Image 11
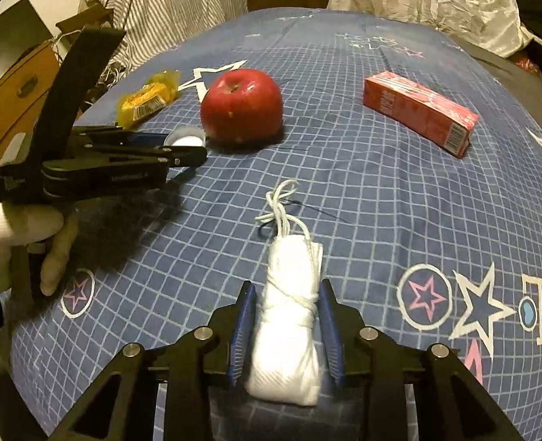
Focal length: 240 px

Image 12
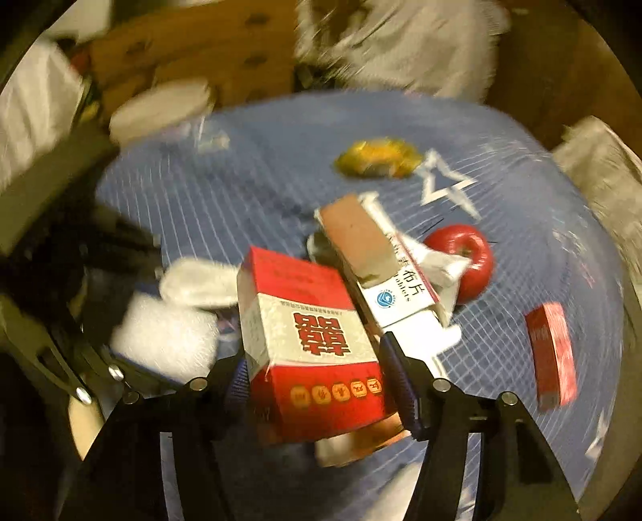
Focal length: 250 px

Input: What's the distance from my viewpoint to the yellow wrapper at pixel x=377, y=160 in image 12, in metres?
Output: Somewhere near 0.309 m.
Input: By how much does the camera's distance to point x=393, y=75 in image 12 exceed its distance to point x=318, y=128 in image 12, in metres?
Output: 0.555 m, approximately.
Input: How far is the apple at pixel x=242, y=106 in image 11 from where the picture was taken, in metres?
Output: Looks like 0.178 m.
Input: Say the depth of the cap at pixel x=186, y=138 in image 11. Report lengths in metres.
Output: Somewhere near 0.214 m.
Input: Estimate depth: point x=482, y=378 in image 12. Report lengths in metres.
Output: 0.204 m, roughly.
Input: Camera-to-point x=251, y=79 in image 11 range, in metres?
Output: Its depth is about 0.182 m.
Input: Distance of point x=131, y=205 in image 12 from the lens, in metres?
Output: It's about 0.249 m away.
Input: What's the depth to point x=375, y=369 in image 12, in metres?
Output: It's roughly 0.103 m from the lens.
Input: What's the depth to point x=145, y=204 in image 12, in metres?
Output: 0.251 m from the camera.
